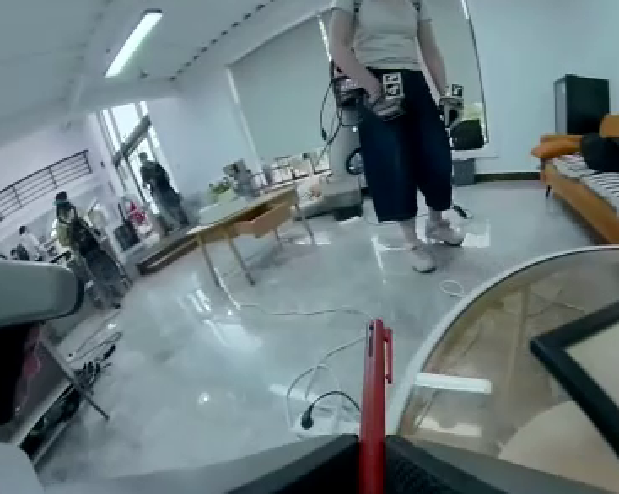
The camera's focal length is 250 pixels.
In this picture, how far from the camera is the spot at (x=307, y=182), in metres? about 3.51 m
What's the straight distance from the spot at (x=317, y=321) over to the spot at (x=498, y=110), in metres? about 2.86 m
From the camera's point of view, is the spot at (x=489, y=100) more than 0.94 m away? yep
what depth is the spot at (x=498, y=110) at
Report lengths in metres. about 2.19 m
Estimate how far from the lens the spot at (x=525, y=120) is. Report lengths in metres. about 2.03 m
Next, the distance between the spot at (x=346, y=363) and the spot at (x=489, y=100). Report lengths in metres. about 3.01 m
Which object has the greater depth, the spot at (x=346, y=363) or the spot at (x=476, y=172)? the spot at (x=476, y=172)
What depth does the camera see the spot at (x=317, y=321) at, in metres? about 1.05 m
